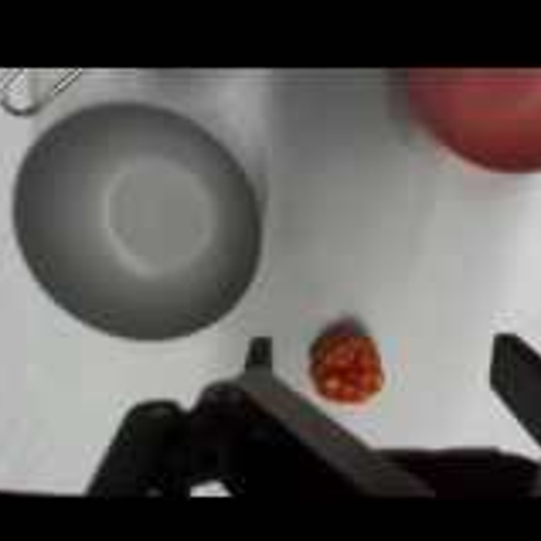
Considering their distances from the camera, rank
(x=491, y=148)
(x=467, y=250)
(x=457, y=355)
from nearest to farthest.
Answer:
(x=491, y=148), (x=467, y=250), (x=457, y=355)

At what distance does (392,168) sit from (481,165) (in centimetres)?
7.5

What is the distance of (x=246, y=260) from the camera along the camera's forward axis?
1.114 ft

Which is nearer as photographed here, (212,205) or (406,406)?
(212,205)

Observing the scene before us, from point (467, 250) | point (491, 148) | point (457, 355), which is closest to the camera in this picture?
point (491, 148)

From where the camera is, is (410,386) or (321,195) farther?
(410,386)

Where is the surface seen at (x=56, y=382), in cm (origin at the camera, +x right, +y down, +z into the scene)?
(-20.8, 11.0, 41.3)

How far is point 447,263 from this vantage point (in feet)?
1.211

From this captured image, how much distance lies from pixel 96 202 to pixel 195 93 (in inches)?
4.74

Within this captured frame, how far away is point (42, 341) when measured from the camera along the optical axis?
0.400m

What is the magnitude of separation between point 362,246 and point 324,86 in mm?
135

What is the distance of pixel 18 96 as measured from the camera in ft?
1.107

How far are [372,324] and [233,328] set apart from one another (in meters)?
0.134

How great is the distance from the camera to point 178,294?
0.368 m

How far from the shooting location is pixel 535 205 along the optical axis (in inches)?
13.82

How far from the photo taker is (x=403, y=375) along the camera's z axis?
405mm

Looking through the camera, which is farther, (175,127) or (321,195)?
(321,195)

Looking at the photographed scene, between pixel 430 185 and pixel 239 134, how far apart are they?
0.166 m

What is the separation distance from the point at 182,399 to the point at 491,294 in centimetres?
32.0

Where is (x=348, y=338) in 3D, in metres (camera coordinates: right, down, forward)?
(0.068, 0.059, 0.351)

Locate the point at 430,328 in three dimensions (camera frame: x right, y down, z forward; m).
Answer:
(0.156, 0.057, 0.389)

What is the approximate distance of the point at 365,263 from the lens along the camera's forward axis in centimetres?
37.1

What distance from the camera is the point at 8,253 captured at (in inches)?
14.75
